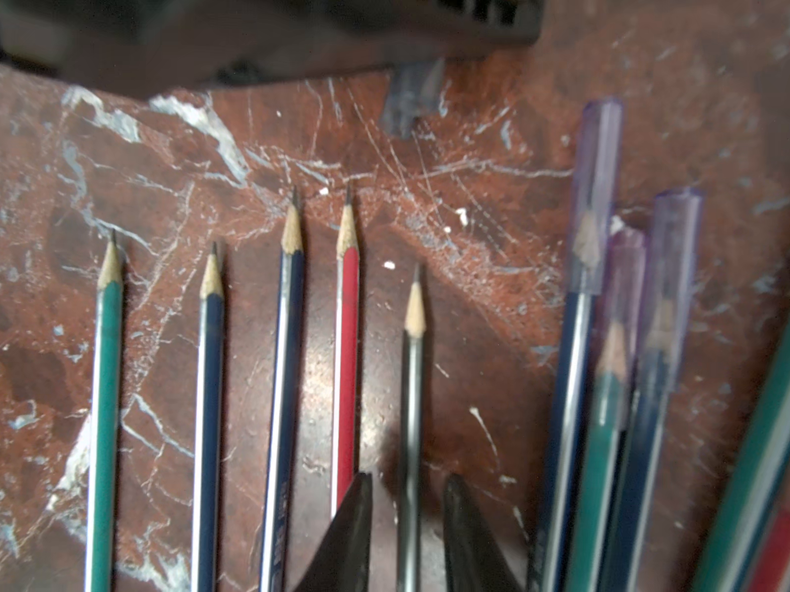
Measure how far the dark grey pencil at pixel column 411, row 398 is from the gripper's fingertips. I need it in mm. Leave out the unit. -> 23
